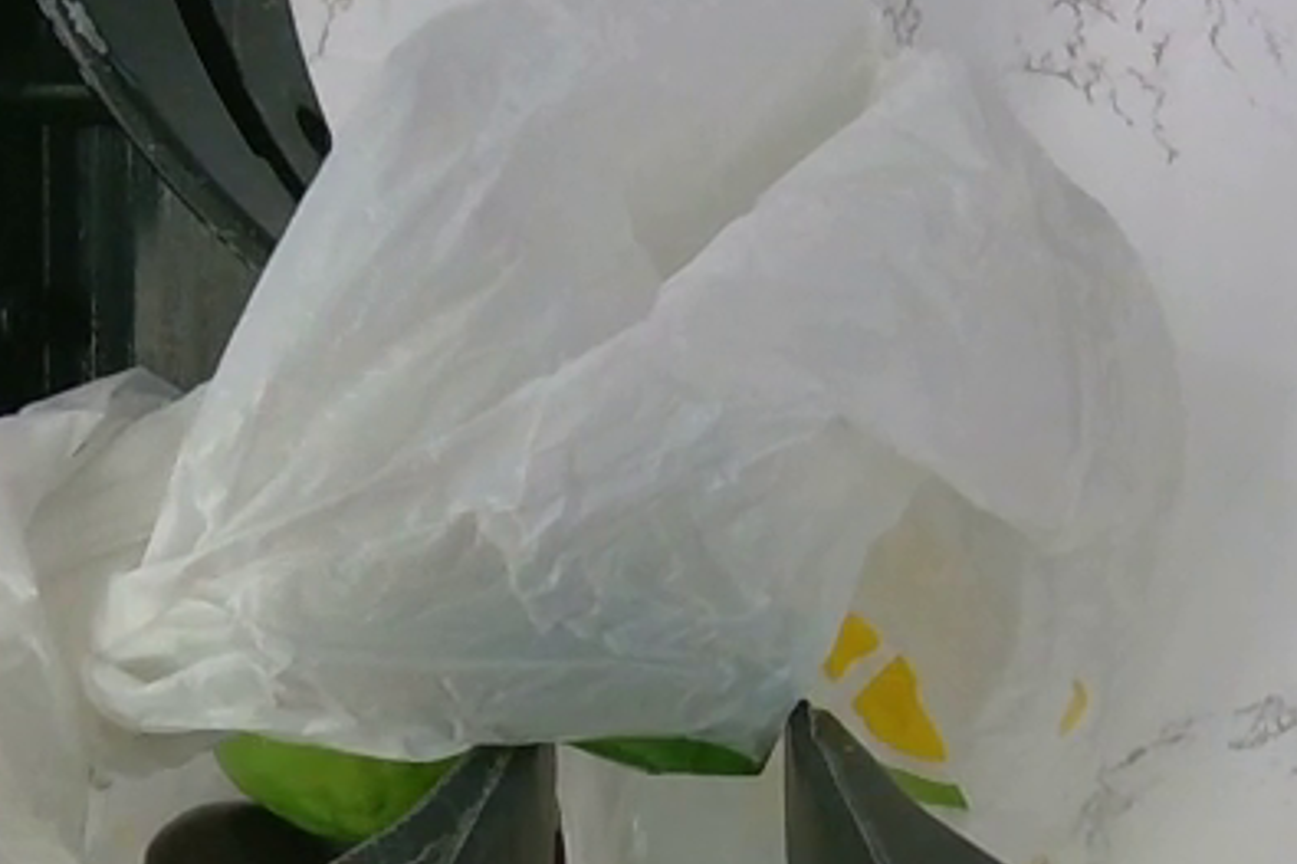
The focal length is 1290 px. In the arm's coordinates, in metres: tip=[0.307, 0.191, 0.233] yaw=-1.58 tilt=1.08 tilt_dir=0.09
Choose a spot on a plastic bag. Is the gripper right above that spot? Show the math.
Plastic bag: at (691, 376)
Spot straight below the gripper: (663, 740)
Offset right in the picture ≈ 0.008 m
Offset up in the picture ≈ 0.034 m
Picture right, in the arm's axes = (cos(yaw), sin(yaw)) = (cos(-1.58), sin(-1.58)) = (-0.009, -1.000)
Picture up, in the arm's axes = (-sin(yaw), cos(yaw)) = (1.000, -0.009)
Move = offset right * picture right + offset up * picture up = 0.008 * (-0.009, -1.000) + 0.034 * (1.000, -0.009) = (0.034, -0.008) m
Goal = tip + move = (0.307, 0.191) + (0.034, -0.008) = (0.341, 0.183) m
Distance to move = sqrt(0.034^2 + (-0.008)^2) = 0.035 m
Lined up (within 0.02 m)? 0.035 >= 0.02, so no
